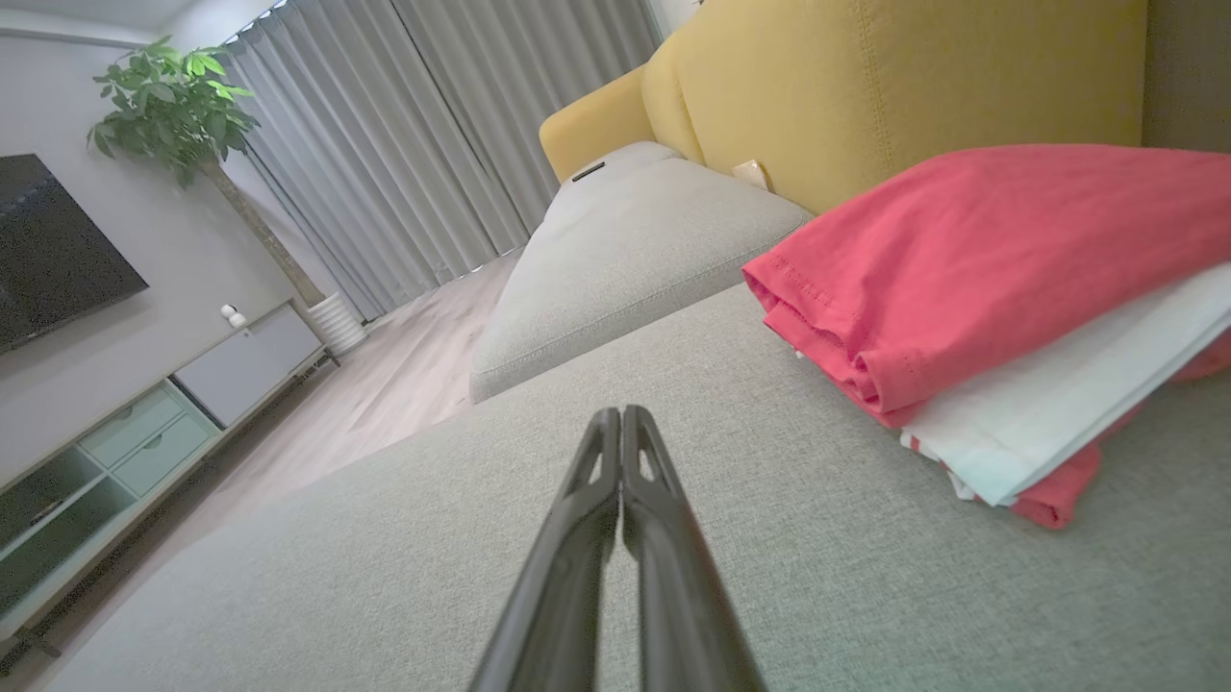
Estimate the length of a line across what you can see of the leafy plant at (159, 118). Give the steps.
True size ≈ 77.3 cm
Endpoints: (102, 152), (225, 79)
Size in the image = √((225 - 102)² + (152 - 79)²) = 143 px
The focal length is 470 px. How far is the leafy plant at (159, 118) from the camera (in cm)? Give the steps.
Distance = focal length × true size / size in the image = 470 × 77.3 / 143 = 254.1 cm
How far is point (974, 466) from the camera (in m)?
0.159
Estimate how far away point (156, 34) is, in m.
2.943
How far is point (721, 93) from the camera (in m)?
0.973
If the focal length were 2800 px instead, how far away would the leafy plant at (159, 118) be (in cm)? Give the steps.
Distance = focal length × true size / size in the image = 2800 × 77.3 / 143 = 1513.6 cm
